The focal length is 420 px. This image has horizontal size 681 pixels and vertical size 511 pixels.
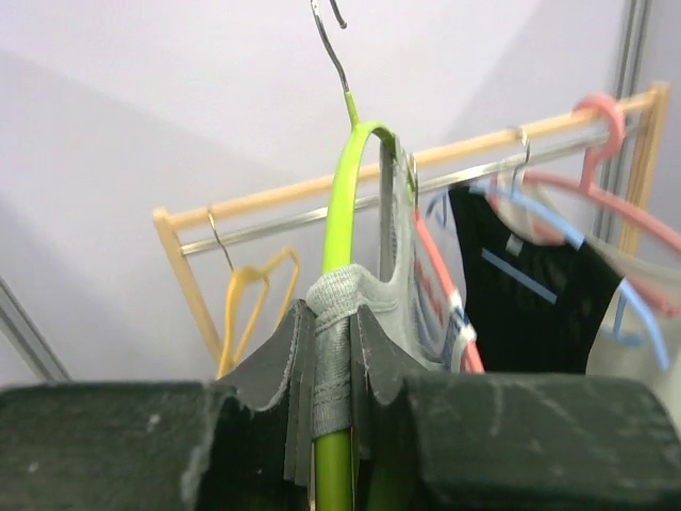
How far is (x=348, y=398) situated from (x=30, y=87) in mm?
654

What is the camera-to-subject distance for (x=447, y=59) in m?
0.707

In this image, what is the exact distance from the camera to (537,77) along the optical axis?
0.784m

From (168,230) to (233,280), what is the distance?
92 mm

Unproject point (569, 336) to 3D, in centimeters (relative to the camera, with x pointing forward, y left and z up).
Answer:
(49.6, -27.3, -9.5)

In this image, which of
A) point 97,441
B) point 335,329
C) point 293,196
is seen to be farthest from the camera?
point 293,196

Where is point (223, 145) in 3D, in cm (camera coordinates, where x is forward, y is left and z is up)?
(65.4, 18.4, 17.6)

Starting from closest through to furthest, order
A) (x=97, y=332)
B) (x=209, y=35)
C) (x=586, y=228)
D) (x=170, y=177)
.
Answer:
1. (x=209, y=35)
2. (x=170, y=177)
3. (x=97, y=332)
4. (x=586, y=228)

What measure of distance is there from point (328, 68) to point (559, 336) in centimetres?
51.3

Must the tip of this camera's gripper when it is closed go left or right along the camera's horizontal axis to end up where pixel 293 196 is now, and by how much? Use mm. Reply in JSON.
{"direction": "left", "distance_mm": 48}

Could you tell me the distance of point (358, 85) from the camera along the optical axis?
0.676 meters

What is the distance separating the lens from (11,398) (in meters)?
0.032

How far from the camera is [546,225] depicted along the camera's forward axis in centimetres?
50.5

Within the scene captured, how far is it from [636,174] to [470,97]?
0.315 metres

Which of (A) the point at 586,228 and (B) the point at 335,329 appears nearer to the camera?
(B) the point at 335,329

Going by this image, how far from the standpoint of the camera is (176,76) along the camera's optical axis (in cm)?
59.3

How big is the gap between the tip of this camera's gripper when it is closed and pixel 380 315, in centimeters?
2.3

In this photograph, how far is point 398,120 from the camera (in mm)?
724

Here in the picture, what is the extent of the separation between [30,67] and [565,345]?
76.7 centimetres

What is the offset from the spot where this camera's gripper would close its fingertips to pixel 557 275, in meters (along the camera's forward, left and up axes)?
(0.336, -0.255, -0.002)

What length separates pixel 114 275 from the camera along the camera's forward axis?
0.685m

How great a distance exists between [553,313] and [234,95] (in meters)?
0.538

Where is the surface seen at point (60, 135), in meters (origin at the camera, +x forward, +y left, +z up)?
(0.579, 0.394, 0.171)

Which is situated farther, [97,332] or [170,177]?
[97,332]

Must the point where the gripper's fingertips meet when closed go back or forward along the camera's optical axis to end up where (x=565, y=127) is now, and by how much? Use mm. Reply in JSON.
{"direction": "forward", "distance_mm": 338}

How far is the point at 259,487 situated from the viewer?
2.15 inches

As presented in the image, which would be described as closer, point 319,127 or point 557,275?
point 557,275
